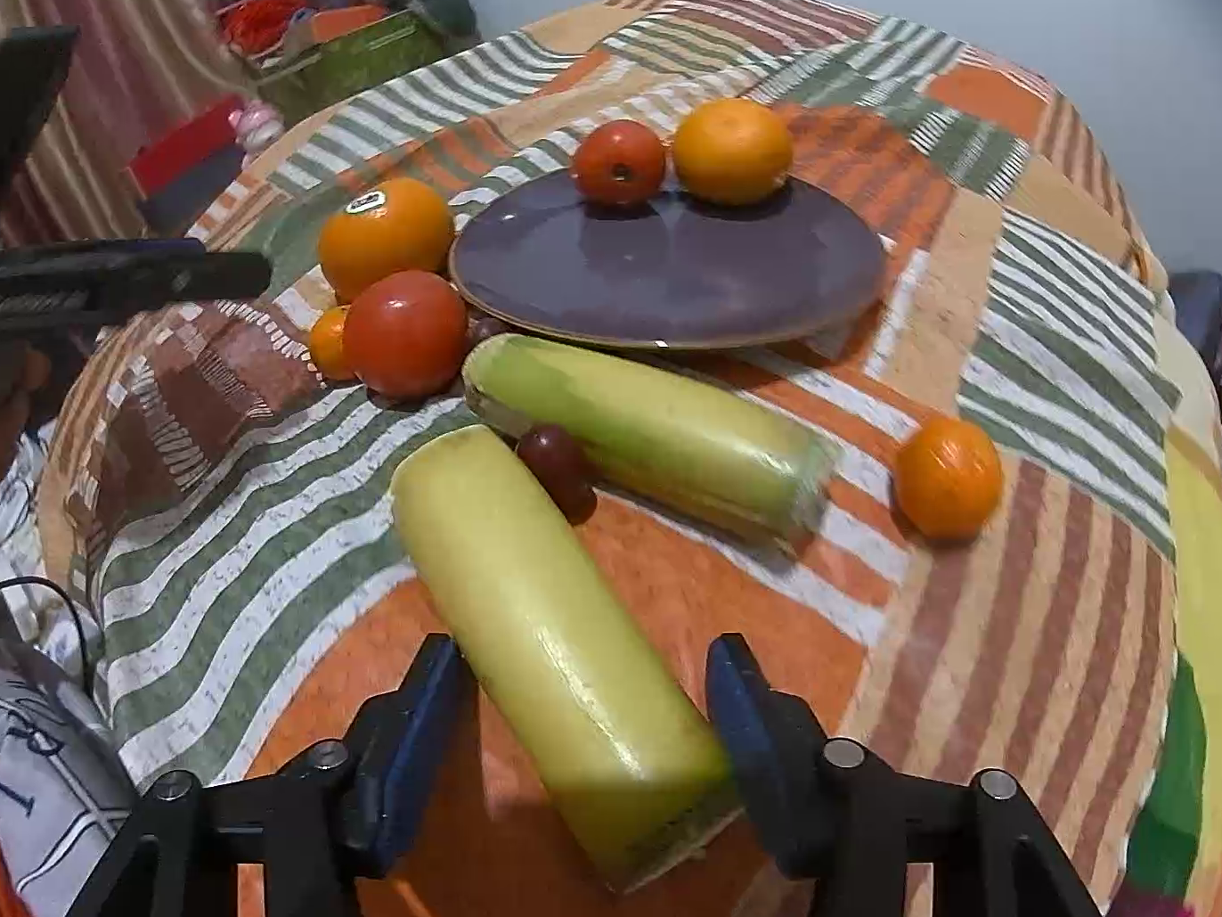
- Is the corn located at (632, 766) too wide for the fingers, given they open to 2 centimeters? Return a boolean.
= true
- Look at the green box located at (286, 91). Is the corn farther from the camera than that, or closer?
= closer
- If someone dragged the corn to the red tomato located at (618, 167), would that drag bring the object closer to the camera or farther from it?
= farther
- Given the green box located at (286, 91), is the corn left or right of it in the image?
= right
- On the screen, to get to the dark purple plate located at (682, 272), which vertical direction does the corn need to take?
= up
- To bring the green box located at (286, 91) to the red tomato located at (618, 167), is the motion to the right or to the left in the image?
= right
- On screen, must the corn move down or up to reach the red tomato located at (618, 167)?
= up
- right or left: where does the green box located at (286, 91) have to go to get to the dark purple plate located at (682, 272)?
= right
